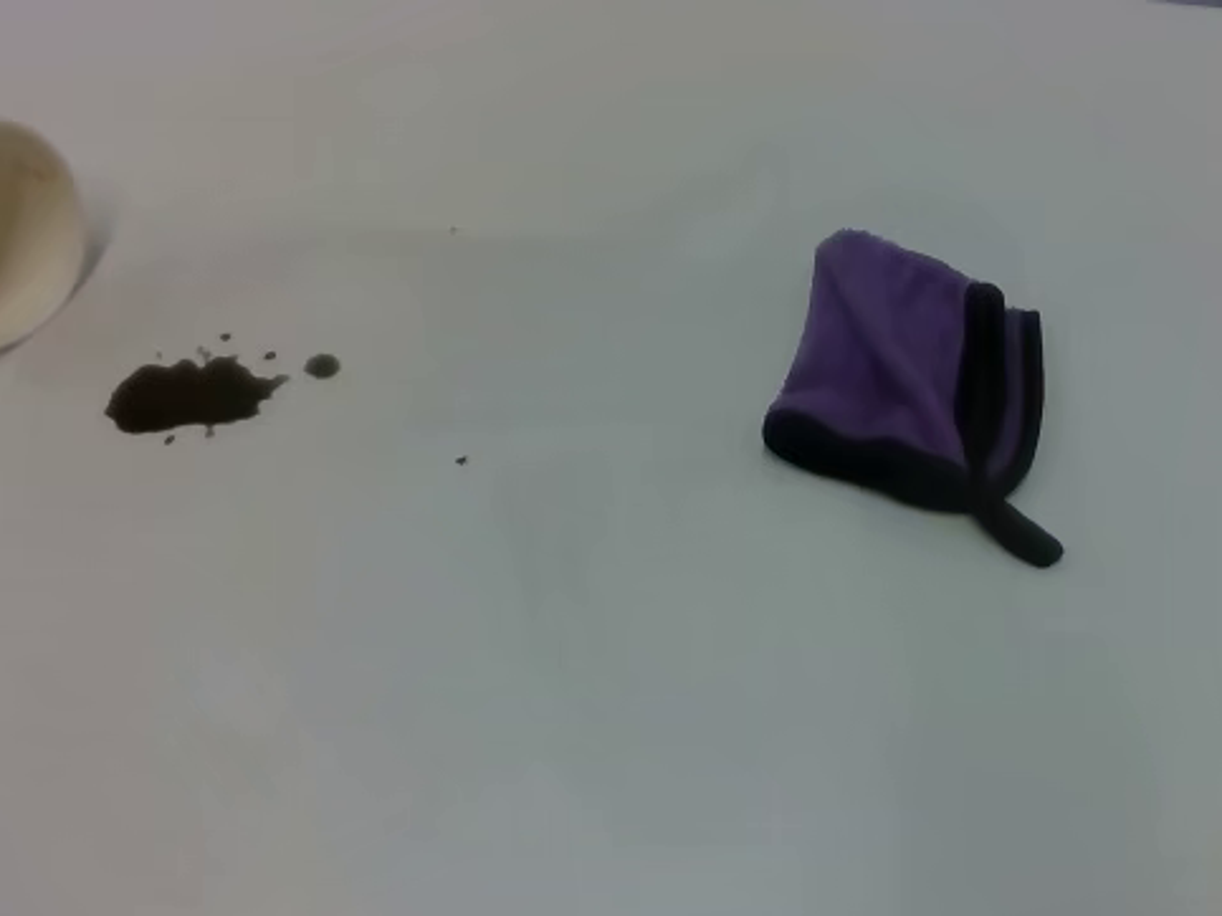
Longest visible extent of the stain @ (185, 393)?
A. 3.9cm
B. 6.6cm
B
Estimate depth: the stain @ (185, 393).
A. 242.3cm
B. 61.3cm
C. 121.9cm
B
